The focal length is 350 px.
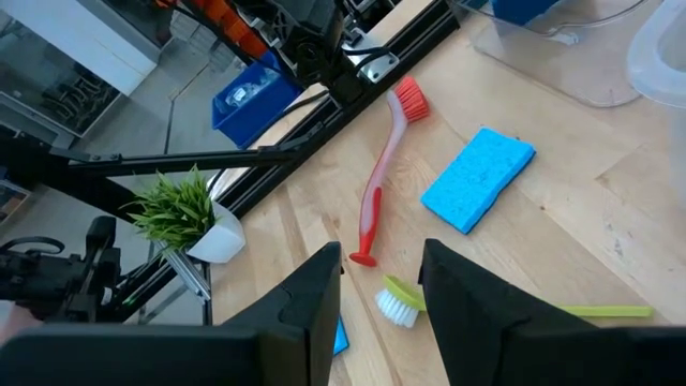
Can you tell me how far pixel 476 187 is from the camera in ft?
1.095

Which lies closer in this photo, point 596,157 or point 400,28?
point 596,157

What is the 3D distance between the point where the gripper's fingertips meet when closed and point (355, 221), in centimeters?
31.9

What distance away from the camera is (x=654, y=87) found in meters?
0.154

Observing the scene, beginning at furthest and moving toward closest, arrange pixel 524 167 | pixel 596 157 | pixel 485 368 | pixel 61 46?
1. pixel 61 46
2. pixel 524 167
3. pixel 596 157
4. pixel 485 368

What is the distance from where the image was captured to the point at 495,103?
39.2cm

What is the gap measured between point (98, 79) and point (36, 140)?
16.817ft

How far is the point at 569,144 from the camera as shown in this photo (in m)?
0.318

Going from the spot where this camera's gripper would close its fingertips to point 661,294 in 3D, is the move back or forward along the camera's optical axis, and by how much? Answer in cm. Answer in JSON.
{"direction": "forward", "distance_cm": 12.0}

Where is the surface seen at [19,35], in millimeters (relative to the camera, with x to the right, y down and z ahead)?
(-3763, -1839, 3957)

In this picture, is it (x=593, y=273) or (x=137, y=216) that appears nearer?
(x=593, y=273)

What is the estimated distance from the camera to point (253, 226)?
0.554m

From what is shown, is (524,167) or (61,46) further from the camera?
(61,46)

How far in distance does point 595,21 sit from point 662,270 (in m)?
0.278

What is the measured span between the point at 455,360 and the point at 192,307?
552mm

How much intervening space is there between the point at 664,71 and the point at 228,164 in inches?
18.70

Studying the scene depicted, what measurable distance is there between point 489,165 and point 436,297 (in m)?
0.280

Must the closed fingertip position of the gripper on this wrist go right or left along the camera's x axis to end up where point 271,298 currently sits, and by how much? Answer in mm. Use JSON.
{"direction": "left", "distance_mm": 25}

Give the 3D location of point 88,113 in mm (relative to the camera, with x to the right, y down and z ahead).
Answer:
(-3461, -1102, 4603)

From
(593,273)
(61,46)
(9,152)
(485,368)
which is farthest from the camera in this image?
(61,46)

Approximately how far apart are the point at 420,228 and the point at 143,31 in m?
5.345

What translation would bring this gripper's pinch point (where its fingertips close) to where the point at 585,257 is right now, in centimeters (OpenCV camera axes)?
(17.7, 3.1, 15.6)

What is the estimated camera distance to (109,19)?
416.8 centimetres

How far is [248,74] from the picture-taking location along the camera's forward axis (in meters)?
2.218

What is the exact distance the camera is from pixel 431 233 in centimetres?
35.8

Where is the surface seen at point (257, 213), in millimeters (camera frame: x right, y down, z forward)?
(-142, 32, 565)

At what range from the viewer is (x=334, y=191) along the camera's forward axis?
1.572ft
